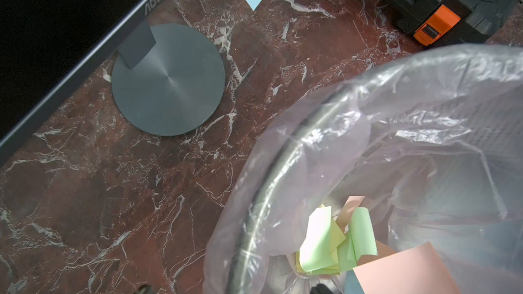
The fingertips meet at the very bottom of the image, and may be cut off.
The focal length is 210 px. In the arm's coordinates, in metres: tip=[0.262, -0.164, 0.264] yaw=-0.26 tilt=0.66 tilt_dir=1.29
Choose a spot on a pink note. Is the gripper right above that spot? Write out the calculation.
Pink note: at (409, 286)
Where the gripper would land: (232, 292)
Gap right in the picture ≈ 0.168 m
Gap up in the picture ≈ -0.029 m (measured parallel to the ground, though from here the point appears above the landing spot)
Picture right, in the arm's axes = (cos(yaw), sin(yaw)) = (cos(-0.26), sin(-0.26)) = (0.966, -0.257)
Picture up, in the arm's axes = (-sin(yaw), cos(yaw)) = (0.257, 0.966)
Move = gap right × picture right + gap up × picture up = 0.168 × (0.966, -0.257) + (-0.029) × (0.257, 0.966) = (0.155, -0.071) m
Target = tip + move = (0.262, -0.164) + (0.155, -0.071) = (0.417, -0.235) m
Distance to move = √(0.155² + (-0.071)²) = 0.170 m
Lined up (within 0.02 m)? 0.170 ≥ 0.02, so no
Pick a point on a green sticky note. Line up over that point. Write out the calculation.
Green sticky note: at (317, 258)
Where the gripper would land: (232, 292)
Gap right in the picture ≈ 0.107 m
Gap up in the picture ≈ -0.016 m (measured parallel to the ground, though from here the point appears above the landing spot)
Picture right, in the arm's axes = (cos(yaw), sin(yaw)) = (cos(-0.26), sin(-0.26)) = (0.966, -0.257)
Picture up, in the arm's axes = (-sin(yaw), cos(yaw)) = (0.257, 0.966)
Move = gap right × picture right + gap up × picture up = 0.107 × (0.966, -0.257) + (-0.016) × (0.257, 0.966) = (0.099, -0.043) m
Target = tip + move = (0.262, -0.164) + (0.099, -0.043) = (0.361, -0.207) m
Distance to move = √(0.099² + (-0.043)²) = 0.108 m
Lined up to begin with (within 0.02 m)? 0.108 ≥ 0.02, so no
